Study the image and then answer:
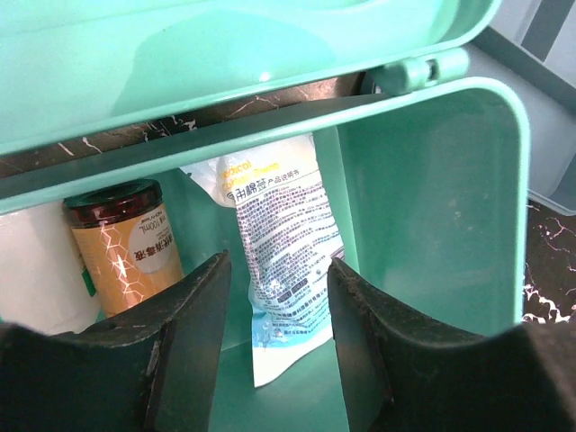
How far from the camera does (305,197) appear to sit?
17.4 cm

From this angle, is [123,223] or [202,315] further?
[123,223]

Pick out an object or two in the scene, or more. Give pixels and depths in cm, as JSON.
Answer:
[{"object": "white-and-blue printed sachet", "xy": [283, 252], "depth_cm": 17.9}, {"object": "orange label", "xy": [121, 247], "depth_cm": 16.1}, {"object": "medicine kit", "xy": [432, 207], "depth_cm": 15.1}]

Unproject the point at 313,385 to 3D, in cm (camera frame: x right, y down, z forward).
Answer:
(1.8, 9.5, 19.9)

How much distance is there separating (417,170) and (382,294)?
0.245 feet

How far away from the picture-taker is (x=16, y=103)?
83 mm

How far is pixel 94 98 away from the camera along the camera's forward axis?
86 millimetres

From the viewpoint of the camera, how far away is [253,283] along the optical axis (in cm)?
18.1

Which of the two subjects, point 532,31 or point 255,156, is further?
point 532,31

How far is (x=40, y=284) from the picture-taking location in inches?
6.35

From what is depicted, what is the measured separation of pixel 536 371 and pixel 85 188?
0.282ft

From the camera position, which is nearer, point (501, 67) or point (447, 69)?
point (447, 69)

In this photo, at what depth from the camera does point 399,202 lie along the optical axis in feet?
0.573

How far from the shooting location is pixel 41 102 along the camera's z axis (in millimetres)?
84

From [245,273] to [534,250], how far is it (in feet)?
0.853

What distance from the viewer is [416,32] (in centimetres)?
10.3

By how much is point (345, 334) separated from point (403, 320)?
0.105 ft

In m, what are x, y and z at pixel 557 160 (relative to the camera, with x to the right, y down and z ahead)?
(0.223, -0.047, 0.282)
